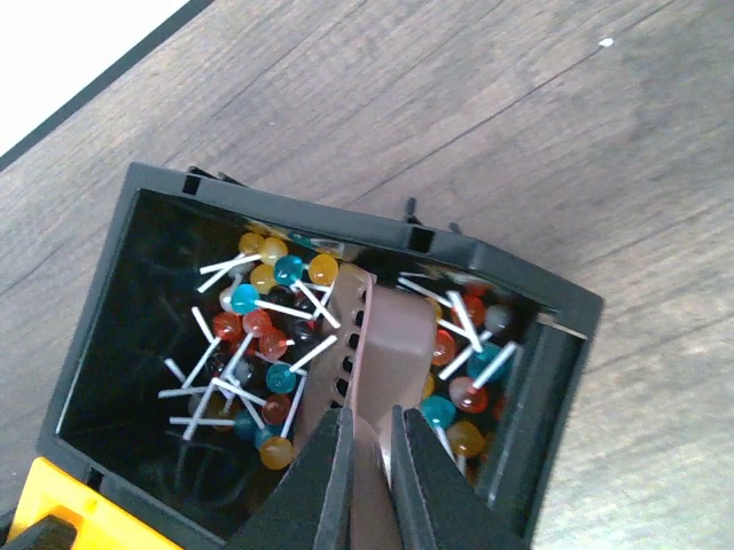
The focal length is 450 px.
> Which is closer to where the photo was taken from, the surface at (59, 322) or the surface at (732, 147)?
The surface at (732, 147).
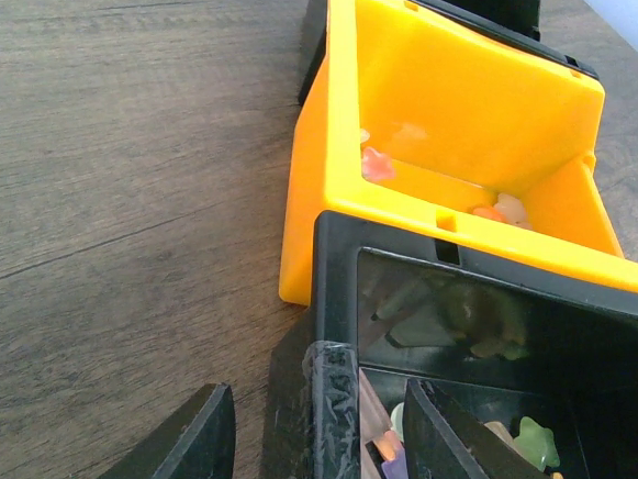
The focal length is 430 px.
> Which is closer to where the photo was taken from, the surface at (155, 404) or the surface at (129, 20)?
The surface at (155, 404).
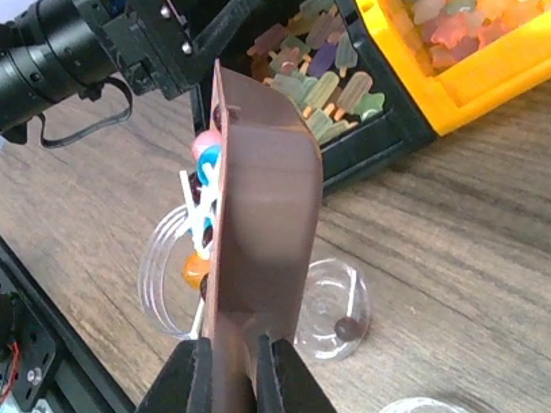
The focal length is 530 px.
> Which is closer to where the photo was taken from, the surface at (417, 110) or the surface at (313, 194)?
The surface at (313, 194).
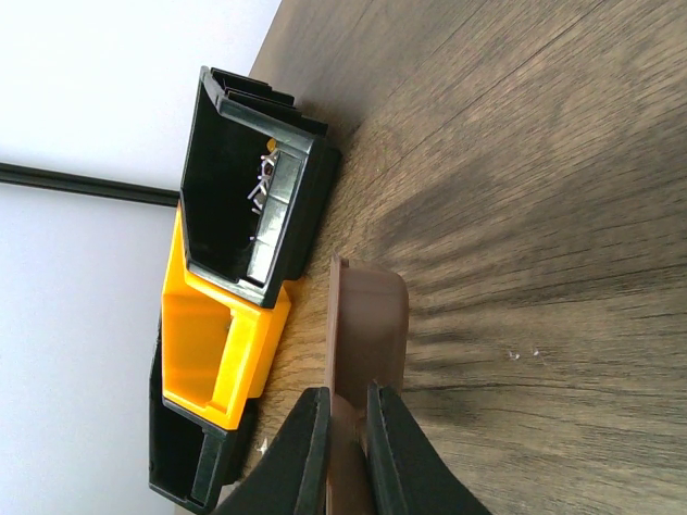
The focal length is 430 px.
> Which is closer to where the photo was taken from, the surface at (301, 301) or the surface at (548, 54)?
The surface at (548, 54).
